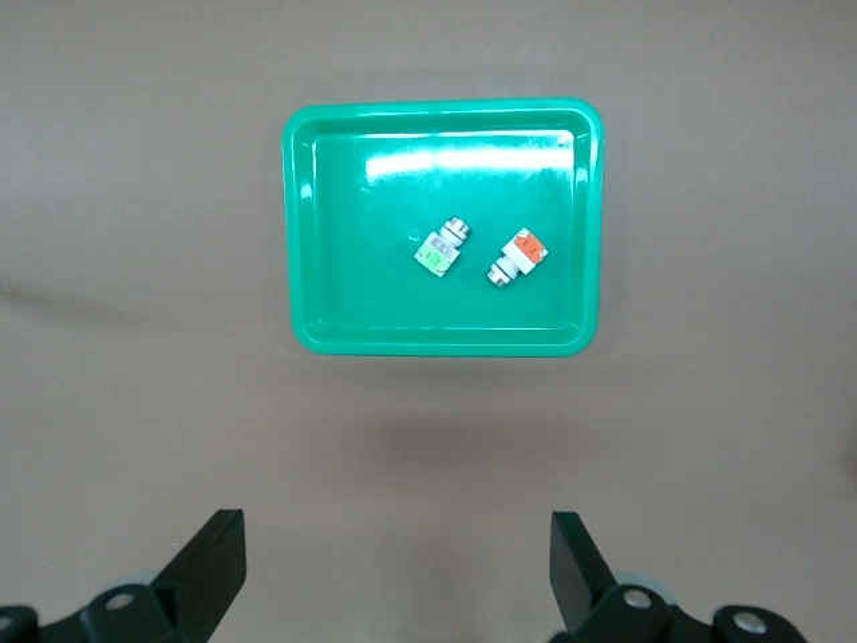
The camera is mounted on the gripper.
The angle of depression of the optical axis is 79°.
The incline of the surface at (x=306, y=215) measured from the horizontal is 61°.
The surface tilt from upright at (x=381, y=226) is 90°.
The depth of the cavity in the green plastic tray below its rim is 28 mm.
